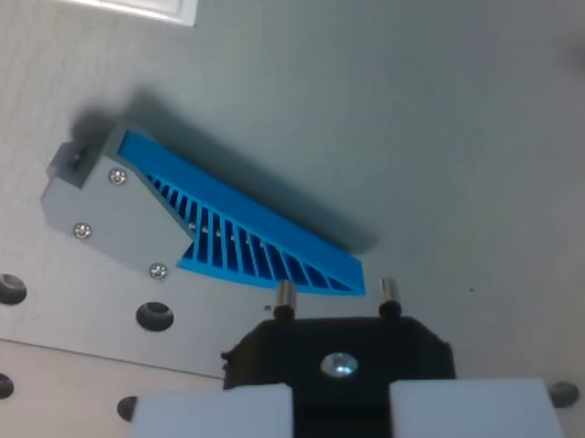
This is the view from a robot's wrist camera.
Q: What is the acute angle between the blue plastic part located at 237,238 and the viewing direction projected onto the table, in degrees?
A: about 57°
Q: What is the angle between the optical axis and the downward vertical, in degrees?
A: about 31°
